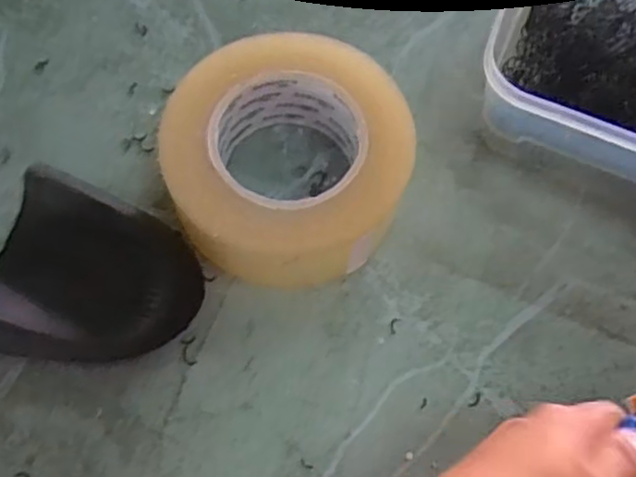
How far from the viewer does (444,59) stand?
1.458 ft

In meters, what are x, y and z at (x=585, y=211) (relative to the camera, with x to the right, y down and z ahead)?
(0.154, -0.016, 0.403)

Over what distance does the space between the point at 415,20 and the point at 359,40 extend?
0.138 ft

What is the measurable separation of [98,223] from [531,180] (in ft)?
0.812

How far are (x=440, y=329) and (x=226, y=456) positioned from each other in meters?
0.130

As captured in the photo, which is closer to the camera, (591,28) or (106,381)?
(106,381)

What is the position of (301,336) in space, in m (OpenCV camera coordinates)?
(-0.009, 0.052, 0.369)

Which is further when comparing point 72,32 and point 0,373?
point 72,32

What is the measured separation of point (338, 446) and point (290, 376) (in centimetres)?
4.2

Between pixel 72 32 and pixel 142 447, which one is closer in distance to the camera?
pixel 142 447

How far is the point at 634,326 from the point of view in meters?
0.379

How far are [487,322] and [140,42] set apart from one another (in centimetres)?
27.6

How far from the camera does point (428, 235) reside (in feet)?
1.285

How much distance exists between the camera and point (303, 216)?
339 mm

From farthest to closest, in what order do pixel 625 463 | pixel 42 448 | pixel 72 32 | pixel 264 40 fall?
pixel 72 32 → pixel 264 40 → pixel 42 448 → pixel 625 463

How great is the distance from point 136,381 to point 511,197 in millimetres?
235

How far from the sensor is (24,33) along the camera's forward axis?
0.444 meters

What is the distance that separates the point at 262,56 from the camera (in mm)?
380

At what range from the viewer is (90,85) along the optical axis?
0.429 meters

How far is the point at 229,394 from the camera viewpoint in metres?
0.355

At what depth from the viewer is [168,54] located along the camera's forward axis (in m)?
0.444

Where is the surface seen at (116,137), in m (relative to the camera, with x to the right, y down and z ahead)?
(-0.121, -0.061, 0.413)

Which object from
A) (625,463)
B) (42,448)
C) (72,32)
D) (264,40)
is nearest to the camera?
(625,463)
